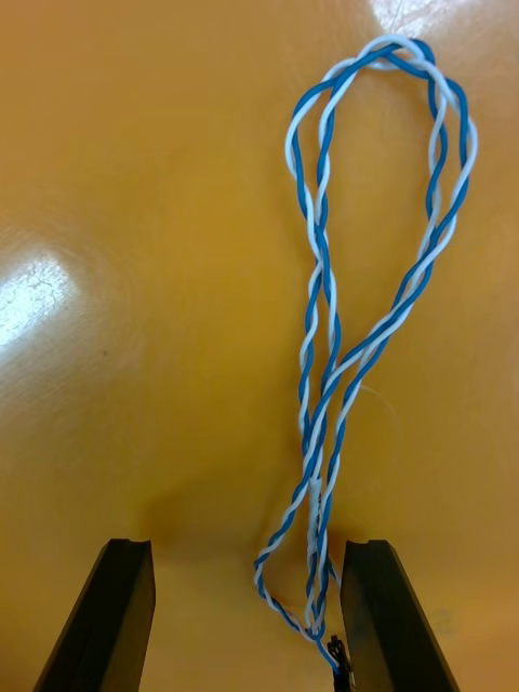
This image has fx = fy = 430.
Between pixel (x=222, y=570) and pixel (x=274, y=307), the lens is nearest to pixel (x=274, y=307).
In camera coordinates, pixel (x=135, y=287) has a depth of 8.6 cm.
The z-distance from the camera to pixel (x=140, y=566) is 9.0 cm.
